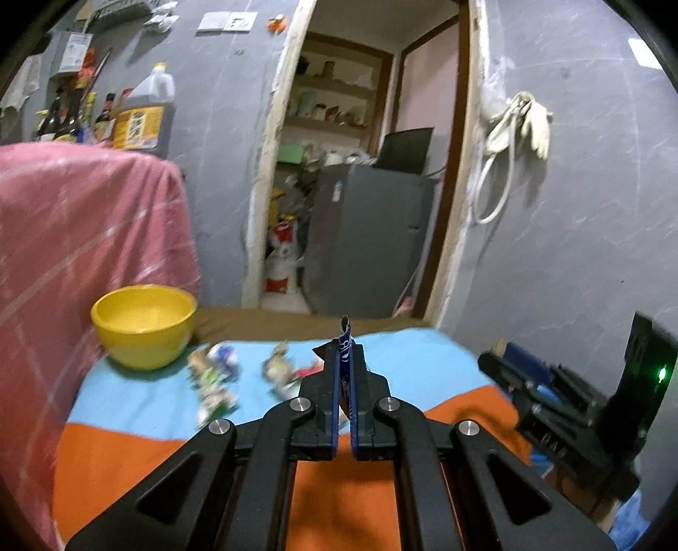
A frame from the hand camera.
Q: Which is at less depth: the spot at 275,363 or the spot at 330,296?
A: The spot at 275,363
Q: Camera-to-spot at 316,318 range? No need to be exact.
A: 40 cm
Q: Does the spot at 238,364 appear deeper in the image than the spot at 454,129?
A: No
